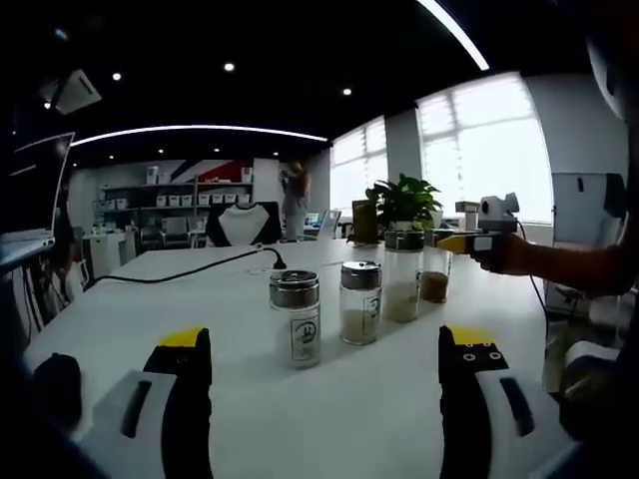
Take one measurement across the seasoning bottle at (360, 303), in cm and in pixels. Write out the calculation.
Real size ≈ 4.3 cm
Endpoints: (339, 303), (379, 303)
Size in the image = 379 − 339 = 40 px
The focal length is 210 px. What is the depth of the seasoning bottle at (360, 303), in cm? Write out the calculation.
Depth = focal length × real size ÷ size in the image = 210 × 4.3 ÷ 40 = 22.6 cm
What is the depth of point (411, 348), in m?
0.195
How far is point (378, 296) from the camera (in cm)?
21.5
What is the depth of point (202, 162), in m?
4.410
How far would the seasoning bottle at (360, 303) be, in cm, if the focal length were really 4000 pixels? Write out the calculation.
Depth = focal length × real size ÷ size in the image = 4000 × 4.3 ÷ 40 = 430.0 cm
